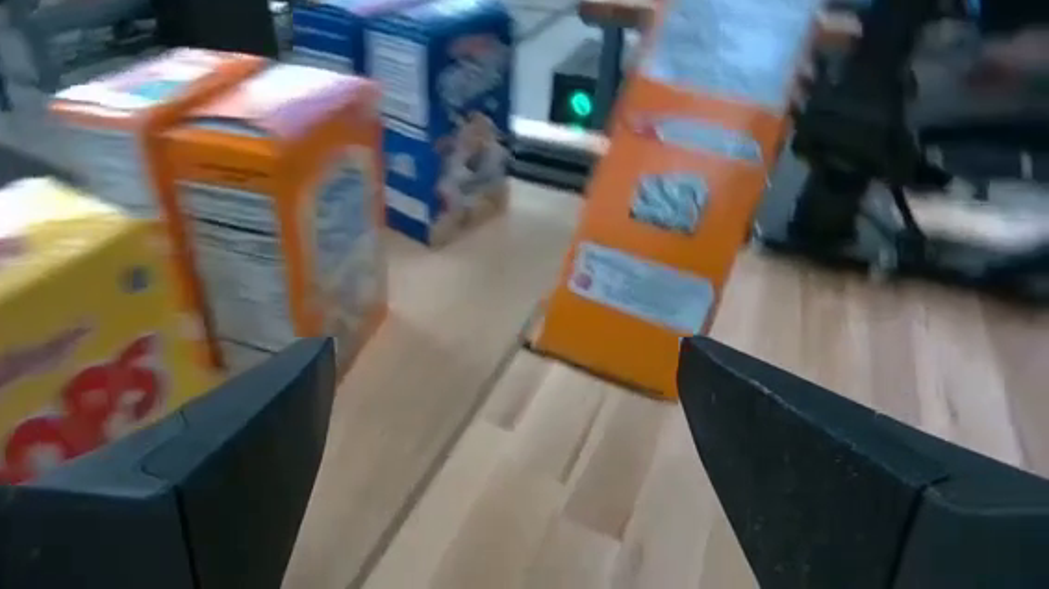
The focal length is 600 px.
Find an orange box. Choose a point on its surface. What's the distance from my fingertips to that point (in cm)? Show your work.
Where the fingertips would meet: at (515, 365), depth ≈ 11.0 cm
Orange box: at (701, 115), depth ≈ 15.4 cm
Forward = object depth - fingertip depth = 15.4 - 11.0 = 4.4 cm
Right of the fingertips ≈ 5.2 cm
Down from the fingertips ≈ -5.6 cm
Total distance = √(forward² + right² + down²) = √(4.4² + 5.2² + (-5.6)²) = 8.8 cm
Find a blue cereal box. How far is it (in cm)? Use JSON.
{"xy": [442, 43], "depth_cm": 28.6}
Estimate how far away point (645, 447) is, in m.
0.412
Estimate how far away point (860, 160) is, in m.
0.528
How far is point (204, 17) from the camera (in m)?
3.055
